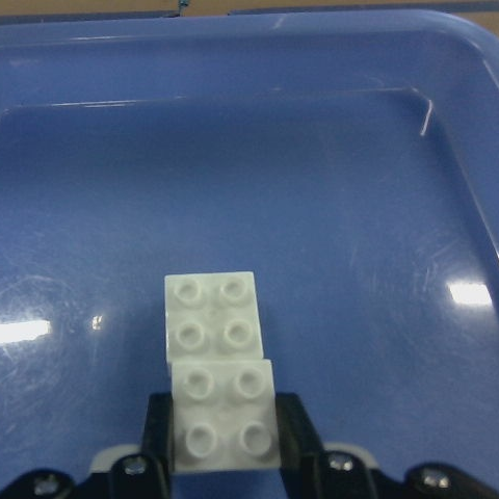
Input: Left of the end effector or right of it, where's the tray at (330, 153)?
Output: right
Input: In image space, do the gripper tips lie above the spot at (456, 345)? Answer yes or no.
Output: no
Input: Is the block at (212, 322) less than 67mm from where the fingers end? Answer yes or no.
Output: yes
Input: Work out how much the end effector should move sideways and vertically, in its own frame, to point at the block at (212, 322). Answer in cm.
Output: 0.4cm left and 3.2cm up
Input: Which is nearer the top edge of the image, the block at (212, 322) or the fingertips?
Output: the block at (212, 322)
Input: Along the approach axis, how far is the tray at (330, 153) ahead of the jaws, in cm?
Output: 7.8cm
